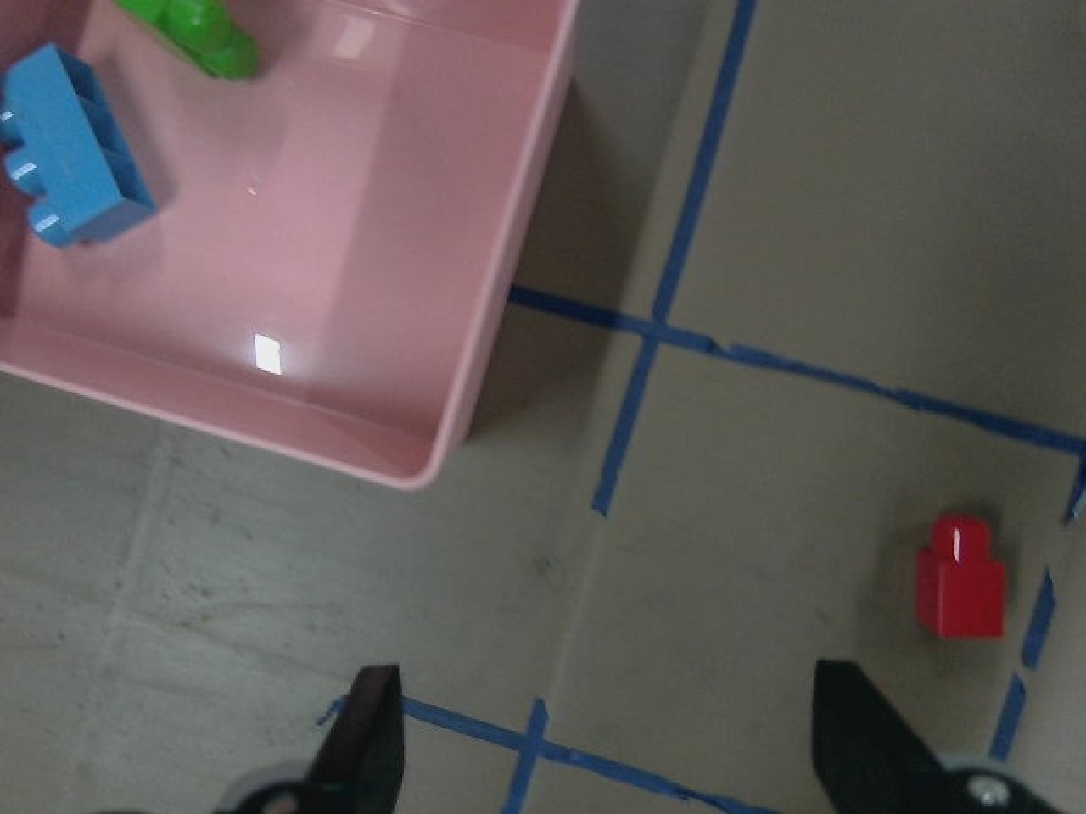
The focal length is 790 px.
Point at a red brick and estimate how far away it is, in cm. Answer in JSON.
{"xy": [962, 582], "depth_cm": 38.4}
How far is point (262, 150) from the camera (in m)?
0.439
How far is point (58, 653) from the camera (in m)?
0.456
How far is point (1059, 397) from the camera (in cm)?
40.9
